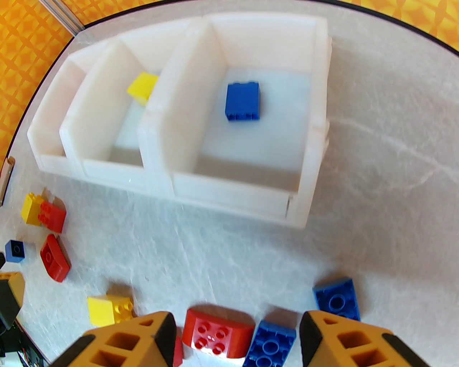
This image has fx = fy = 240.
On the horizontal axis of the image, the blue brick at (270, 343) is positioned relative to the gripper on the right.
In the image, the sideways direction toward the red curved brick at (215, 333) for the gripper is left.
